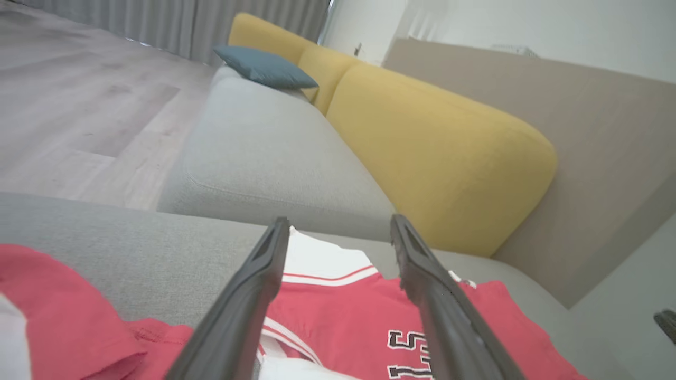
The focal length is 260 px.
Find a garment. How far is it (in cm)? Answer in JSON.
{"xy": [71, 341], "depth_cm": 15.3}
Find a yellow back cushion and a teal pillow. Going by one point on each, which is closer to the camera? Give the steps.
Yellow back cushion: pixel (458, 161), depth ~ 63.1 cm
Teal pillow: pixel (259, 65), depth ~ 141.6 cm
Depths: 63.1 < 141.6
Answer: yellow back cushion
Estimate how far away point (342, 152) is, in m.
0.908
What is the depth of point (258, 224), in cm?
52.2
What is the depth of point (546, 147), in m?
0.635
